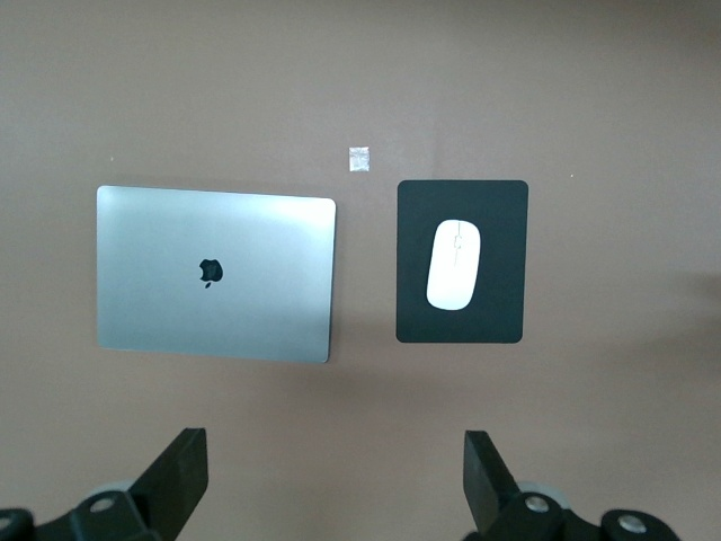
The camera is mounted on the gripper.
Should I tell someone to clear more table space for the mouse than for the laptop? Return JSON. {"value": "no"}
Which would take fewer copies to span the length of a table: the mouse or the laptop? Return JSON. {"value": "the laptop"}
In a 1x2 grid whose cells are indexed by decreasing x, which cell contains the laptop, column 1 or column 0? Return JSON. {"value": "column 1"}
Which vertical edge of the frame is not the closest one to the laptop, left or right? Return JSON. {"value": "right"}
